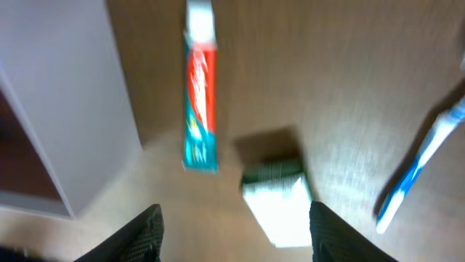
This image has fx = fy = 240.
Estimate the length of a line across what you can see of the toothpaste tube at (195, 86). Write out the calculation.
Physical span: about 2.2 cm
Edge pixels: (186, 86), (214, 86)
Span in the image = 214 - 186 = 28 px
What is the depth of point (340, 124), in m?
0.185
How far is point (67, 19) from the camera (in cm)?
14.8
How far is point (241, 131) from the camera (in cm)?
20.9
